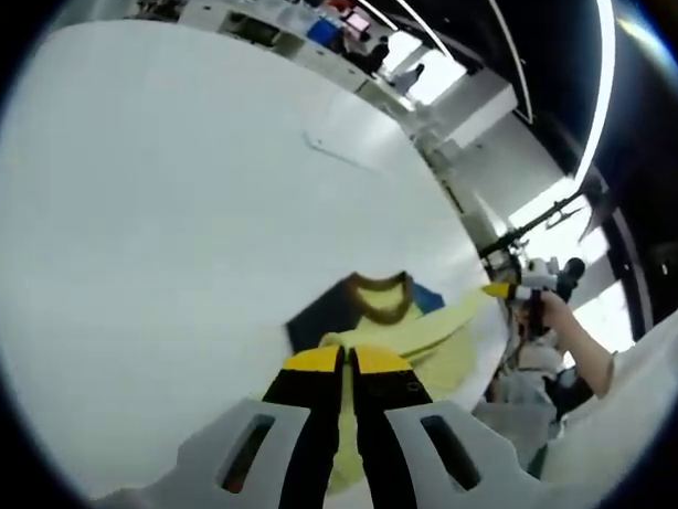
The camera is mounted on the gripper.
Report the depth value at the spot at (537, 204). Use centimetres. That's 320.1 cm.
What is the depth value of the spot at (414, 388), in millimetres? I'd estimate 69 mm.
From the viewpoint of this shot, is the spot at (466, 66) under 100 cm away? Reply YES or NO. NO.
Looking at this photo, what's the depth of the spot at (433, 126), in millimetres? 2135 mm or so.
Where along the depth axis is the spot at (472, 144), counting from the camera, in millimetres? Maybe 4085 mm.
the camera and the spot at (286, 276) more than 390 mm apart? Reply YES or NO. NO.
